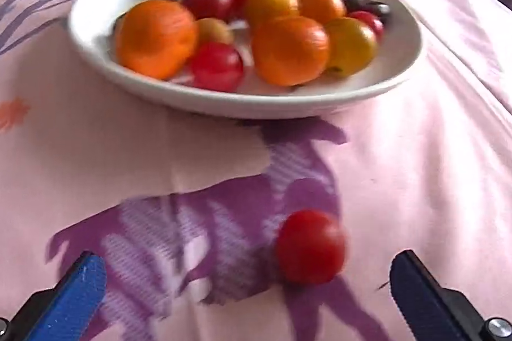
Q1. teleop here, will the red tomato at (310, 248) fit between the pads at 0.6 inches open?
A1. no

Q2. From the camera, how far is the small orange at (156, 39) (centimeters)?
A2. 16.4 centimeters

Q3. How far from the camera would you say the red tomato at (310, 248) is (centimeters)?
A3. 12.5 centimeters

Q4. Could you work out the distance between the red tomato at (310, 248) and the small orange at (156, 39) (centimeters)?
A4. 12.2 centimeters

